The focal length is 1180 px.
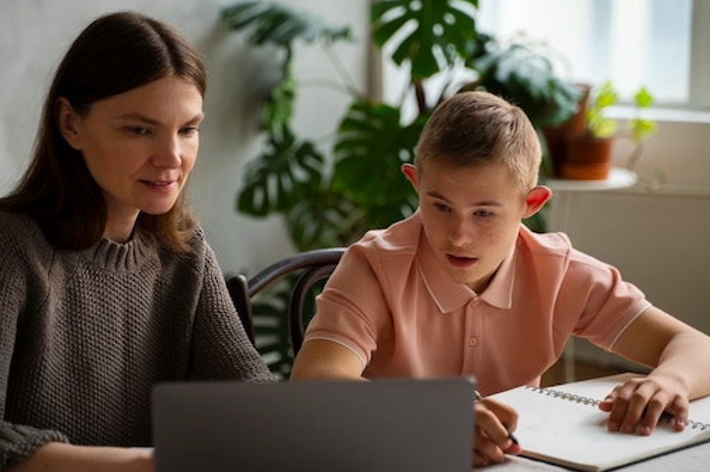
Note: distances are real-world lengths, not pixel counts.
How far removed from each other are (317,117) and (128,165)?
222cm

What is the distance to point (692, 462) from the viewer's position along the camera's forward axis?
4.31 ft

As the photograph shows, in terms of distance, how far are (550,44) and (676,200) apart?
2.33ft

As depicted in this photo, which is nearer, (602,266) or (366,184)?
(602,266)

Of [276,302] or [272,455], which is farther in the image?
[276,302]

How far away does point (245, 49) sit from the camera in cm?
335

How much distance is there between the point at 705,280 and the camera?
3.46 metres

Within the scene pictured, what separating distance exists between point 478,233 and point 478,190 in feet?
0.19

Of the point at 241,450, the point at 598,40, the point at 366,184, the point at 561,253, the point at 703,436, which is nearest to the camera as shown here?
the point at 241,450

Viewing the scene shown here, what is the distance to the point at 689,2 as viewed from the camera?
3602 millimetres

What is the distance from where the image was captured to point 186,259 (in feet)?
5.27

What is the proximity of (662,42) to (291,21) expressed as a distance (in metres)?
1.19

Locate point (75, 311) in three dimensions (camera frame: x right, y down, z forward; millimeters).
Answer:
(-349, 94, 1472)

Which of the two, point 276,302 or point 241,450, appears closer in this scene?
point 241,450

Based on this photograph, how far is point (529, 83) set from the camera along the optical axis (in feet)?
10.2

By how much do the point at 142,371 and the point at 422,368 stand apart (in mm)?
380

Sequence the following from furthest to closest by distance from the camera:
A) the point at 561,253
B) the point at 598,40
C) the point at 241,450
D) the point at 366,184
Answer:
the point at 598,40 > the point at 366,184 > the point at 561,253 > the point at 241,450

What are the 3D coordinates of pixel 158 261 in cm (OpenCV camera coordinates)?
(-26, 3, 158)

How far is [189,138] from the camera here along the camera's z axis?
151 cm

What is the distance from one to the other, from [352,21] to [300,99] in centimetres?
35

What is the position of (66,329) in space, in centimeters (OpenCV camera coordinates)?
(-36, 12, 147)

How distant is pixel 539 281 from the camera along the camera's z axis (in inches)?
65.6

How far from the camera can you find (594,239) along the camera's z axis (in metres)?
3.64
